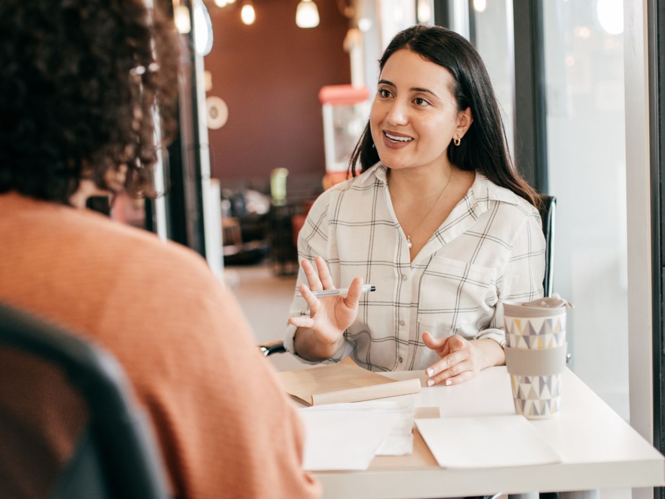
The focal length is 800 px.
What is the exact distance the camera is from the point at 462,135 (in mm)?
1995

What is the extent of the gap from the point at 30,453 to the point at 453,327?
1.32 metres

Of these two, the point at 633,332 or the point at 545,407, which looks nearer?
the point at 545,407

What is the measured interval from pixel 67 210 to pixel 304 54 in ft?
42.2

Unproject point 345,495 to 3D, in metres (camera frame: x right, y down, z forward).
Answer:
(0.02, 0.33, 1.08)

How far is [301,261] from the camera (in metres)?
1.83

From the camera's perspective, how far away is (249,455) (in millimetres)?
777

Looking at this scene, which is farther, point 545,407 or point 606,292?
point 606,292

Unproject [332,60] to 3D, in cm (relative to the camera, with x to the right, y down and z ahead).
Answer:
(0, -316, 1328)

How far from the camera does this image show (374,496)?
1086 millimetres

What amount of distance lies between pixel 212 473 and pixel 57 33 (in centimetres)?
46

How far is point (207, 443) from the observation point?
0.76 meters

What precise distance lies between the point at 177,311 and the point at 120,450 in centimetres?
22

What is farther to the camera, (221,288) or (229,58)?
(229,58)

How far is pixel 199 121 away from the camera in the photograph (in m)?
5.29

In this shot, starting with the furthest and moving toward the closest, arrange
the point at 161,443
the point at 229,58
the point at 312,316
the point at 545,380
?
1. the point at 229,58
2. the point at 312,316
3. the point at 545,380
4. the point at 161,443

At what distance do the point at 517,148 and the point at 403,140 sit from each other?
1.15m

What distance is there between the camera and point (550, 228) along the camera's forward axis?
1912mm

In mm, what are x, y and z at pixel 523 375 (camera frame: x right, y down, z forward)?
(301, 198, 1281)

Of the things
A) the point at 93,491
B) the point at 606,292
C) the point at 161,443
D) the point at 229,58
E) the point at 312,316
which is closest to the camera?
the point at 93,491

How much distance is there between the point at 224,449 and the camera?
76 cm

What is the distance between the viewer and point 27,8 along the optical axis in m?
0.78

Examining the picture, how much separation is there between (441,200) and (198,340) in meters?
1.30
